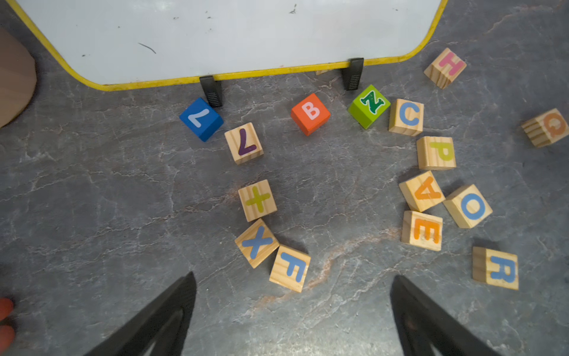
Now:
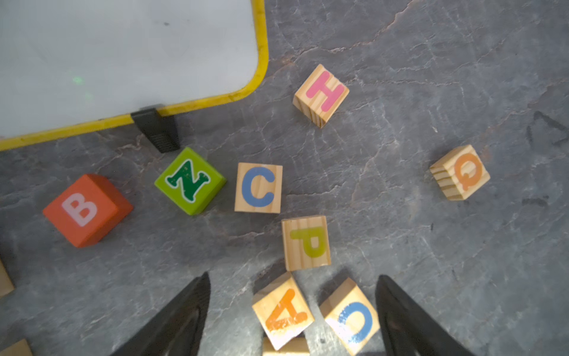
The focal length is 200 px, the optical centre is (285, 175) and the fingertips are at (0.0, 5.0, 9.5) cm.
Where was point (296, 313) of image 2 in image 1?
[434, 192]
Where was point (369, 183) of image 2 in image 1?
[476, 128]
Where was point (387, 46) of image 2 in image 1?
[488, 43]
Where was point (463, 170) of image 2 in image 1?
[550, 123]
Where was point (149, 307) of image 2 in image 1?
[335, 179]
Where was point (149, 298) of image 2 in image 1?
[335, 173]
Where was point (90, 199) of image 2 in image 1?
[316, 106]
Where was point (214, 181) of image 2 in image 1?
[386, 104]
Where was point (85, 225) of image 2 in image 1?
[313, 119]
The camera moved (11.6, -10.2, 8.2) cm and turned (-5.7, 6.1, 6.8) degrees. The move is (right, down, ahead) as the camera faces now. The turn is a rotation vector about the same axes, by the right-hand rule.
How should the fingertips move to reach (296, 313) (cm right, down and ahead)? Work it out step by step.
In image 1: (434, 192)
Lens distortion: small
With the camera's turn undone = (434, 192) rotated by (5.7, -6.1, -6.8) degrees = (403, 156)
Shift in y = 156 − 313 = -157 px
Pixels from centre = 156 − 175 = -19 px
Depth = (focal length × move down − pixels from centre × move ahead) / shift = (200 × (-10.2) − (-19) × 8.2) / (-157) = (-2040 − (-155.8)) / (-157) = -1884.2 / (-157) = 12.0 cm
Right of the camera ≈ 0.6 cm
Down from the camera ≈ 7.8 cm
Offset = (right, down, depth) − fingertips = (0.6, 7.8, 12.0) − (0.0, 5.0, 9.5) = (0.6, 2.8, 2.5) cm
If I closed now, would that point be between the fingertips? no
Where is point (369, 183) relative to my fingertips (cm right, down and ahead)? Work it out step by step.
In image 1: (476, 128)
Lens distortion: small
With the camera's turn undone = (476, 128) rotated by (5.7, -6.1, -6.8) degrees = (437, 92)
Shift in y = 92 − 183 = -91 px
Pixels from centre = 92 − 175 = -83 px
Depth = (focal length × move down − pixels from centre × move ahead) / shift = (200 × (-10.2) − (-83) × 8.2) / (-91) = (-2040 − (-680.6)) / (-91) = -1359.4 / (-91) = 14.9 cm
Right of the camera = (x − centre x) × depth / focal length = (369 − 285) × 14.9 / 200 = 6.3 cm
Down from the camera = (y − centre y) × depth / focal length = (183 − 175) × 14.9 / 200 = 0.6 cm
Offset = (right, down, depth) − fingertips = (6.3, 0.6, 14.9) − (0.0, 5.0, 9.5) = (6.3, -4.4, 5.4) cm
If I closed now, would that point be between the fingertips? no
